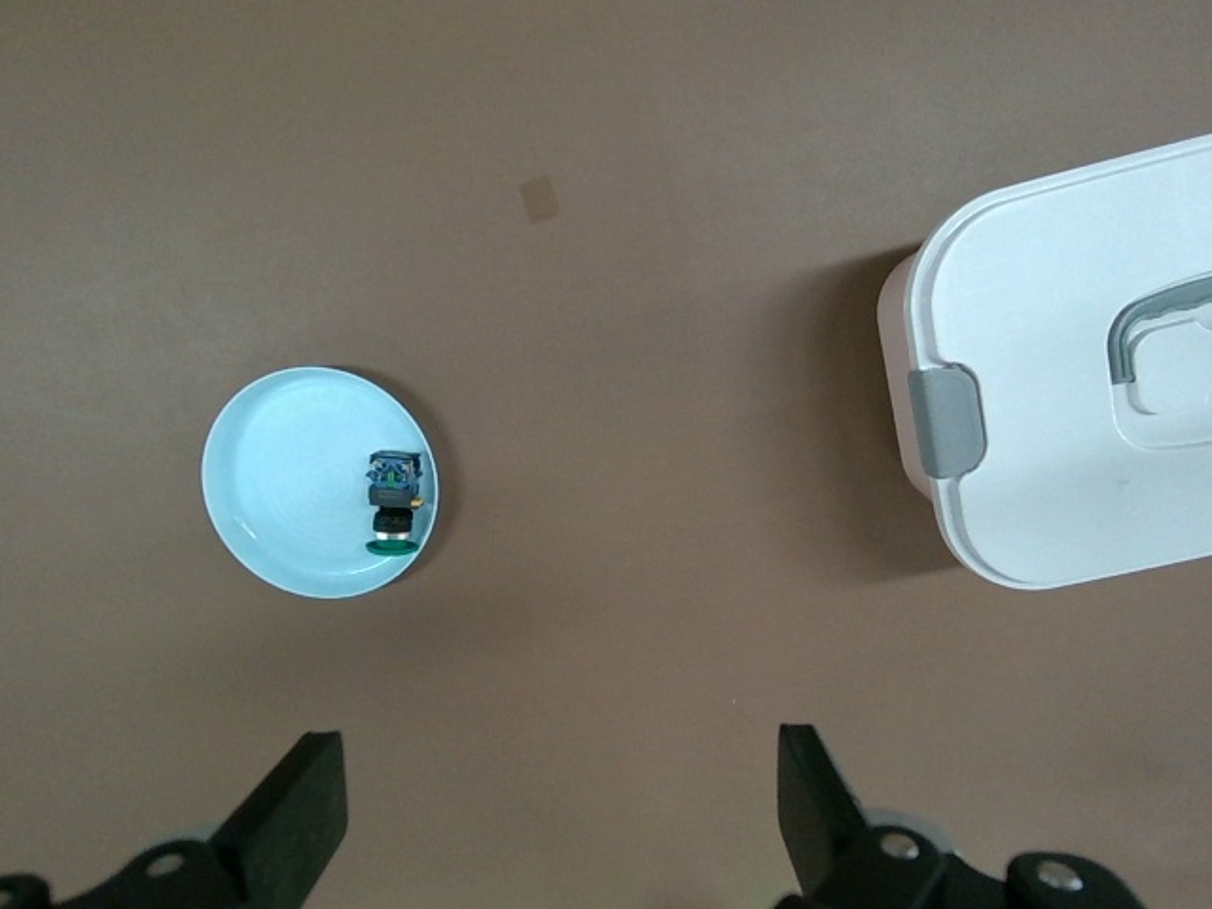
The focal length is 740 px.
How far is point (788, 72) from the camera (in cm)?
52.4
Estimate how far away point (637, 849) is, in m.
0.64
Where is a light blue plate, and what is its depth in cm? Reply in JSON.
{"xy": [285, 476], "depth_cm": 57.9}
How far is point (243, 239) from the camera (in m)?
0.55
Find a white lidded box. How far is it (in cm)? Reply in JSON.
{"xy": [1063, 377], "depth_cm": 41.1}
